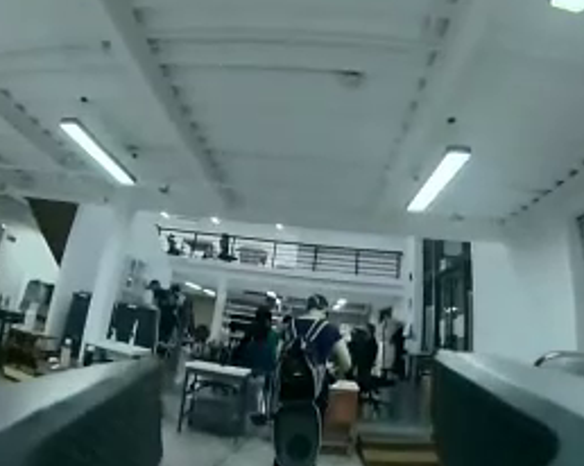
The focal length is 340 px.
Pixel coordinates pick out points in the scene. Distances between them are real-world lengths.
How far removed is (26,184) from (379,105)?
4638 millimetres

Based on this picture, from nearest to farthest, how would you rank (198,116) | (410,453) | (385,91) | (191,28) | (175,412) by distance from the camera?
(191,28), (385,91), (198,116), (410,453), (175,412)

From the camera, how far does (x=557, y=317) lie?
333.2cm

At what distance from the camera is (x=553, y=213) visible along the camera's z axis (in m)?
3.41

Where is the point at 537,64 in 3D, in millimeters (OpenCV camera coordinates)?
(1568, -1037, 1746)

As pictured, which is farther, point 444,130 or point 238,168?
point 238,168

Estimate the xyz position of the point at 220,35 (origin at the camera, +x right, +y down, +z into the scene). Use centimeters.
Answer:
(-44.7, -121.9, 189.5)

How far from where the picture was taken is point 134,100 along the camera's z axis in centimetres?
264.8

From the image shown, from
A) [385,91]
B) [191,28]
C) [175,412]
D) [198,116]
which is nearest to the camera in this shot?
[191,28]

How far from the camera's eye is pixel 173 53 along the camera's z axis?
206.8cm

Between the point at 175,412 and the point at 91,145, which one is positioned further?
the point at 175,412

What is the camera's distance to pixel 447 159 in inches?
93.47

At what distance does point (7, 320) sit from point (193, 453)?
10.218 ft

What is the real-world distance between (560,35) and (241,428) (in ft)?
15.61

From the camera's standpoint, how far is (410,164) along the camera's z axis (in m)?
2.98

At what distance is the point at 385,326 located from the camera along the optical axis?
543.1 cm

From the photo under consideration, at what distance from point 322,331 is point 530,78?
231.2 cm

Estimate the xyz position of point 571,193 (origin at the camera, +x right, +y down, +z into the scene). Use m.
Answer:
(2.980, -0.356, 3.060)

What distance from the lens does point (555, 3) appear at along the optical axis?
0.99m

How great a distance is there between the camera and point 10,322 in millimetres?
3920

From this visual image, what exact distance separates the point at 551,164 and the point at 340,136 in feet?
6.82

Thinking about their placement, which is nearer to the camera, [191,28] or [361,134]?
[191,28]

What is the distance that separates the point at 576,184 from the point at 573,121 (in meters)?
1.13
